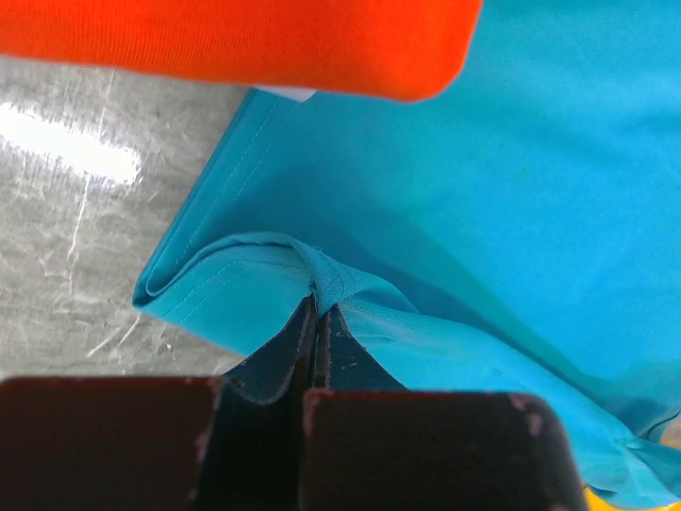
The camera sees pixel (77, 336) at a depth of 20.5 centimetres.
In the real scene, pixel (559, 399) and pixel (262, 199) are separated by 29.5 centimetres, point to point.
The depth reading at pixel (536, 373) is 32.2 centimetres.
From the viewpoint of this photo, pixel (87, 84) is 15.5 centimetres away.
